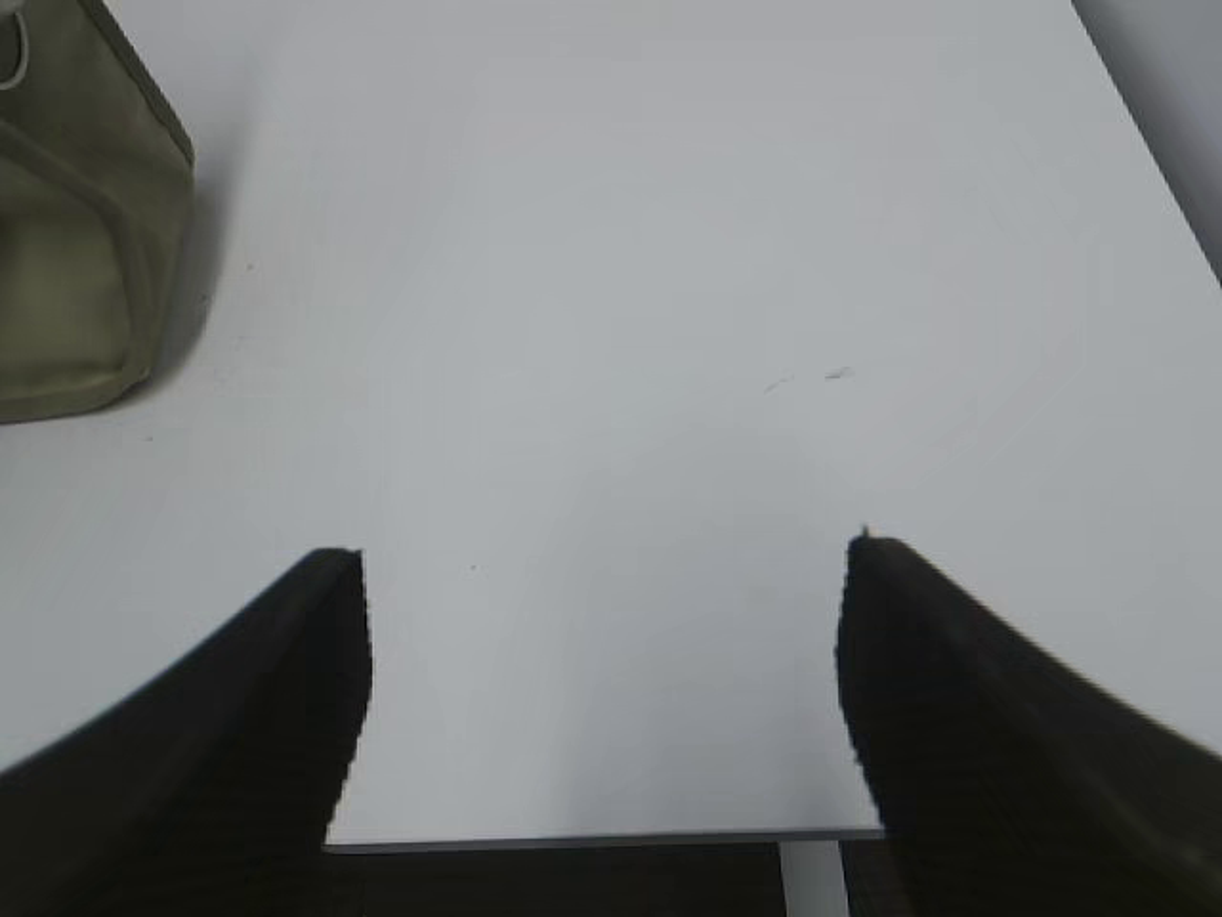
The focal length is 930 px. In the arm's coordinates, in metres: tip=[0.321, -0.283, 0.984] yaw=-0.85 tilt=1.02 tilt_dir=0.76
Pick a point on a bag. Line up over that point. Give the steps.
Bag: pixel (96, 148)
Spot straight below the gripper: (642, 885)
Offset right in the picture ≈ -0.214 m
Offset up in the picture ≈ 0.270 m
Picture right, in the arm's axes = (cos(yaw), sin(yaw)) = (cos(-0.85), sin(-0.85)) = (0.660, -0.751)
Picture up, in the arm's axes = (-sin(yaw), cos(yaw)) = (0.751, 0.660)
Move = offset right × picture right + offset up × picture up = -0.214 × (0.660, -0.751) + 0.270 × (0.751, 0.660) = (0.062, 0.339) m
Target = tip + move = (0.321, -0.283) + (0.062, 0.339) = (0.383, 0.056) m
Length of the move = √(0.062² + 0.339²) = 0.345 m
Lined up before the move (within 0.02 m)? 0.345 ≥ 0.02, so no
